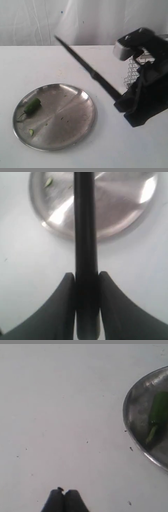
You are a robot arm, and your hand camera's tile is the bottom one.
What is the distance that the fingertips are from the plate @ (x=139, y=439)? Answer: 21.4 centimetres
